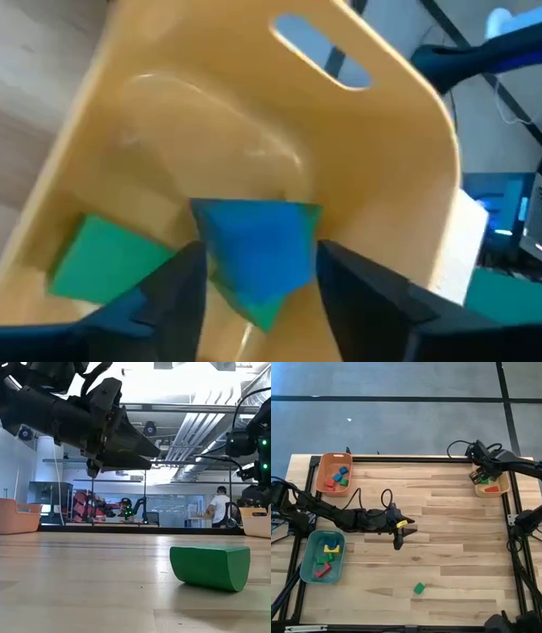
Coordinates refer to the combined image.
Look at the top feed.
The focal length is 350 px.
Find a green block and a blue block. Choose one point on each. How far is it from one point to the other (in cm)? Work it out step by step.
Green block: pixel (103, 261), depth ≈ 14.1 cm
Blue block: pixel (252, 249), depth ≈ 13.4 cm
Gap across the image ≈ 6.0 cm
Depth gap = 14.1 - 13.4 = 0.7 cm
Straight-line distance = √(gap across the image² + depth gap²) = √(6.0² + 0.7²) = 6.0 cm
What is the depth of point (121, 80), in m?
0.150
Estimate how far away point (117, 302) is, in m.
0.068
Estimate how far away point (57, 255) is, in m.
0.142
